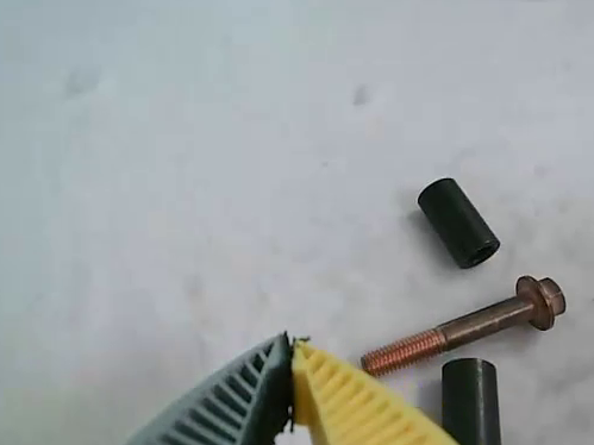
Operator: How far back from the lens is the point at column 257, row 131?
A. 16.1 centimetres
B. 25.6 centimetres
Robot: B. 25.6 centimetres
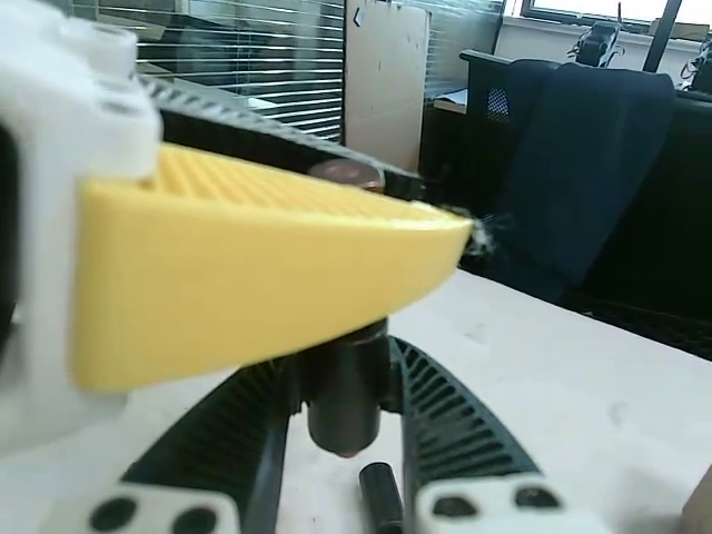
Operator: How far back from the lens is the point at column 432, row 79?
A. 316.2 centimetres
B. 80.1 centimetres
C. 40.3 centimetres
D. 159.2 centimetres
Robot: D. 159.2 centimetres
